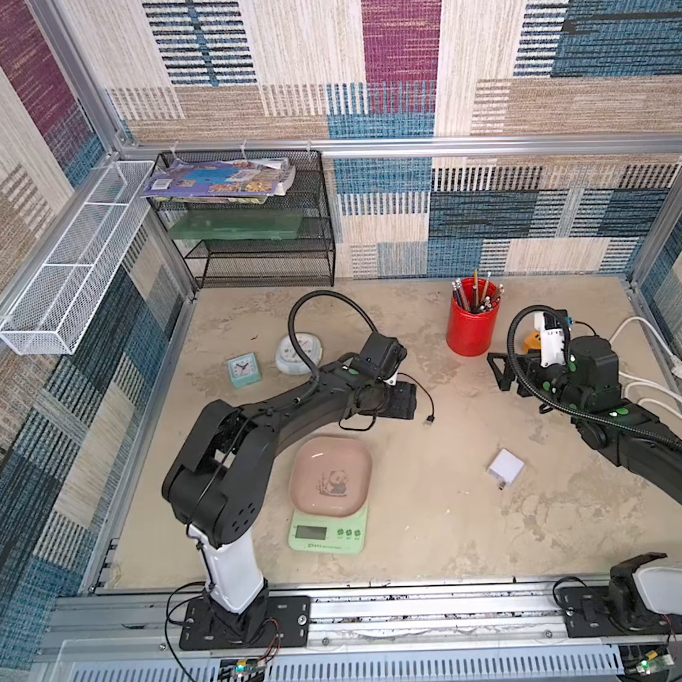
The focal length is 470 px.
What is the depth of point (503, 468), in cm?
89.6
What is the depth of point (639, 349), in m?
1.093
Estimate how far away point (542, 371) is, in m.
0.762
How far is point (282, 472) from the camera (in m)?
0.904
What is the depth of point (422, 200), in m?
1.089
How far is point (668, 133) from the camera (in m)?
0.961
